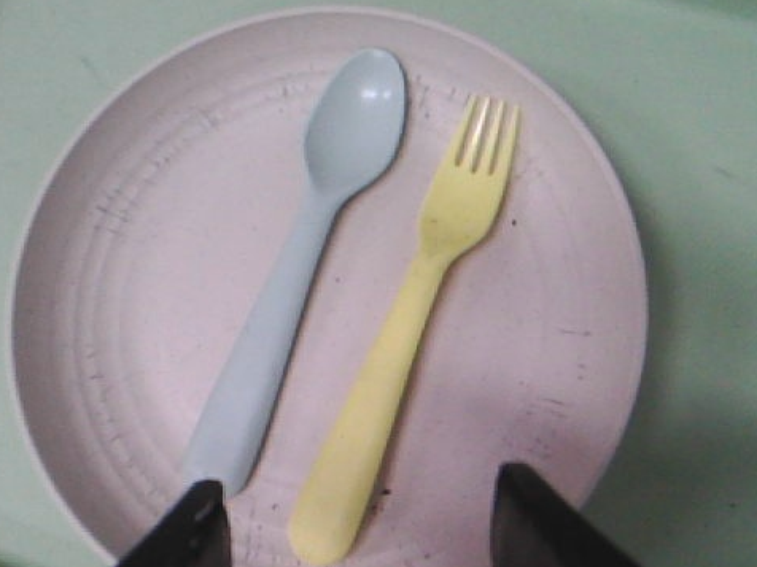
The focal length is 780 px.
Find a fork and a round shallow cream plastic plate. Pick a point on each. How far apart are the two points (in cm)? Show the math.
Fork: pixel (461, 205), depth ≈ 26.4 cm
Round shallow cream plastic plate: pixel (164, 213), depth ≈ 27.8 cm
Offset in the image plane ≈ 10.4 cm
Depth offset = 27.8 − 26.4 = 1.4 cm
Straight-line distance = √(offset in the image plane² + depth offset²) = √(10.4² + 1.4²) = 10.5 cm
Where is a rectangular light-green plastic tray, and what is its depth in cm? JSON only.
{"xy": [722, 97], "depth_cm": 27.0}
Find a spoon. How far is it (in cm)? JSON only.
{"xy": [355, 126], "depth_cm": 27.0}
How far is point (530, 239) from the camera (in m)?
0.27
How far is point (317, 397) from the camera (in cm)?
26.0
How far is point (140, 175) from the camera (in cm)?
27.8
